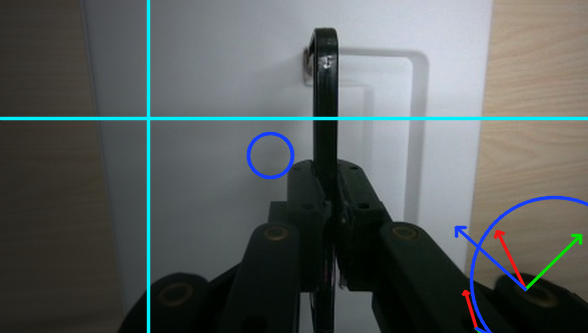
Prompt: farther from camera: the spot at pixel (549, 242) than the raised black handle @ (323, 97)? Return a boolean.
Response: True

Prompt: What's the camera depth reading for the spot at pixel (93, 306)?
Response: 27.9 cm

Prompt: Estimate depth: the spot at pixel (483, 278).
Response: 35.4 cm

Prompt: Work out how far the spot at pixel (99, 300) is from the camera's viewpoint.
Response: 27.8 cm

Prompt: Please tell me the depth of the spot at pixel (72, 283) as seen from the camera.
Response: 27.1 cm

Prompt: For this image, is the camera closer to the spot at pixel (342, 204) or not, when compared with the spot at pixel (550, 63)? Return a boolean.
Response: True

